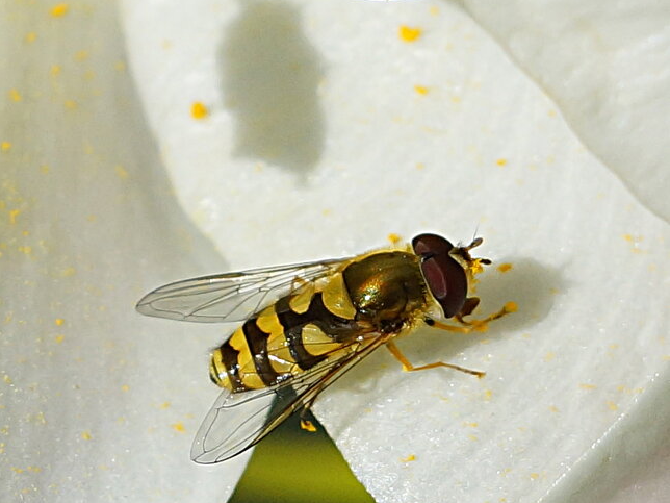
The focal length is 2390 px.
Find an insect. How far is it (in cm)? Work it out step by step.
Location: (314, 327)
Edges: (211, 368), (489, 261)
Size in pixels = √((489 − 211)² + (368 − 261)²) = 298 px
Actual size ≈ 1.1 cm
Depth = focal length × actual size / size in pixels = 2390 × 1.1 / 298 = 8.8 cm
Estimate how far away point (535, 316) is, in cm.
8.5
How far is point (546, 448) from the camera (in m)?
0.08
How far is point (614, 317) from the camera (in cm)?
8.3
